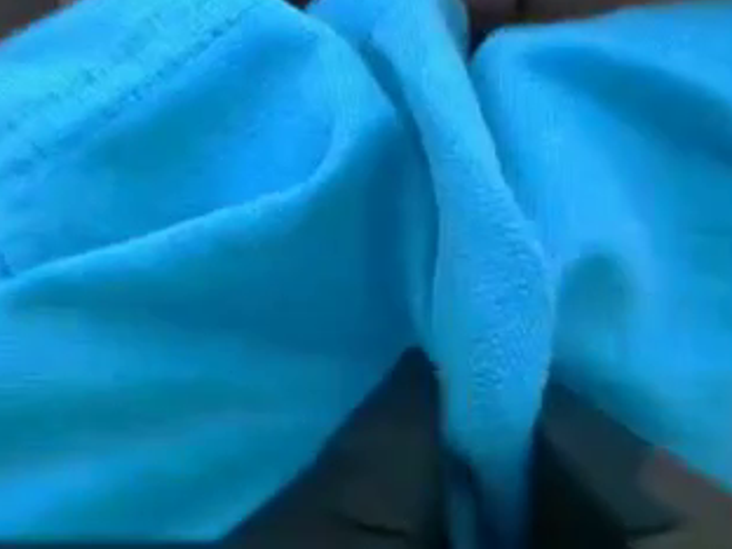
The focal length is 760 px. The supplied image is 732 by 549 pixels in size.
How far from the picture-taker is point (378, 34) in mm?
109

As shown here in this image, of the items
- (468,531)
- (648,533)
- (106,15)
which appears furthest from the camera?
(106,15)

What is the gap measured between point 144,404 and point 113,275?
0.059 ft

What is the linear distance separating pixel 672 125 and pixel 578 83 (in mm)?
15

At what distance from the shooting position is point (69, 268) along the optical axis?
0.335 feet

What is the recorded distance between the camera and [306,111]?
10.9 cm

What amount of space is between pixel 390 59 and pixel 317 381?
0.046 m

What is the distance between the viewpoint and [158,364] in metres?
0.105

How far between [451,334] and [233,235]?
0.032 m

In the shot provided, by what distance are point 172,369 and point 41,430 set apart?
1.9 centimetres

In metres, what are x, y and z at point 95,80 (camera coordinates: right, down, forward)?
(-0.039, -0.028, 0.112)

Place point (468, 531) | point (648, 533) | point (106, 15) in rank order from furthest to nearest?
point (106, 15) → point (468, 531) → point (648, 533)

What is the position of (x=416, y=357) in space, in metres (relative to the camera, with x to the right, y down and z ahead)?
(0.007, 0.012, 0.108)

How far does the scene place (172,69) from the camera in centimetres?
10.9

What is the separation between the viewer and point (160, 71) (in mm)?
109

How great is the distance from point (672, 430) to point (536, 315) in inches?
1.11

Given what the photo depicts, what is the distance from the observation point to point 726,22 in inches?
4.41

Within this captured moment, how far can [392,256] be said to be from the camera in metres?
0.108

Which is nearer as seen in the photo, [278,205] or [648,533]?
[648,533]

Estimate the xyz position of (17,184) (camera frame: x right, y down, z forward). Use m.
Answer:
(-0.048, -0.012, 0.107)

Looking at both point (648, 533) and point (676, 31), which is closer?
point (648, 533)

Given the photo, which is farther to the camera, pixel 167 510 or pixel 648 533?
pixel 167 510

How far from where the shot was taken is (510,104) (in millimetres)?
104
